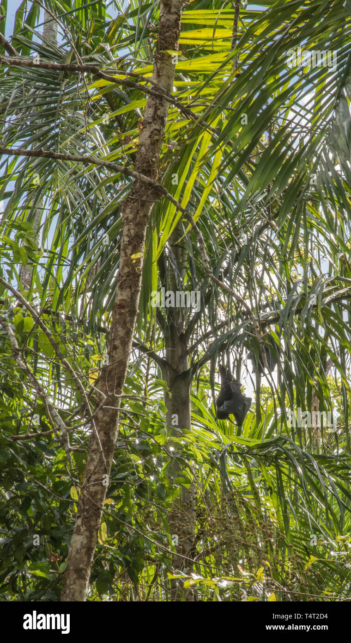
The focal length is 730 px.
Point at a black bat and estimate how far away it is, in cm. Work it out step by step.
Pixel: (231, 398)
Edge pixels: (223, 366), (238, 425)
Size in pixels = sqrt((238 - 223)**2 + (425 - 366)**2) = 61 px
Actual size ~ 27.0 cm
Depth = focal length * actual size / size in pixels = 730 * 27.0 / 61 = 323.1 cm
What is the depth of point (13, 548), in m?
2.237
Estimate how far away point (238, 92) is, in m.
2.109
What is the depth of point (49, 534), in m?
2.273
